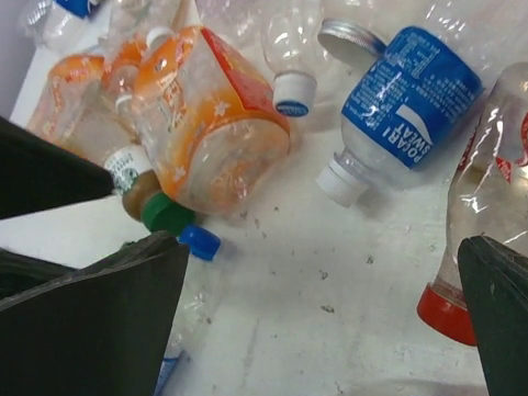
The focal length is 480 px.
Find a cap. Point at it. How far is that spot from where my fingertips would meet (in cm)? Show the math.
Where the fingertips would meet: pixel (320, 242), depth ~ 14.9 cm
Cap: pixel (296, 85), depth ~ 34.7 cm
Ahead = object depth - fingertip depth = 34.7 - 14.9 = 19.8 cm
Right of the fingertips ~ -2.1 cm
Down from the fingertips ~ -9.0 cm
Total distance = sqrt(ahead**2 + right**2 + down**2) = sqrt(19.8**2 + (-2.1)**2 + (-9.0)**2) = 21.9 cm
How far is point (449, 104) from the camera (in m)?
0.284
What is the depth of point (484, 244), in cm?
13.0
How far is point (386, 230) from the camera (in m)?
0.321
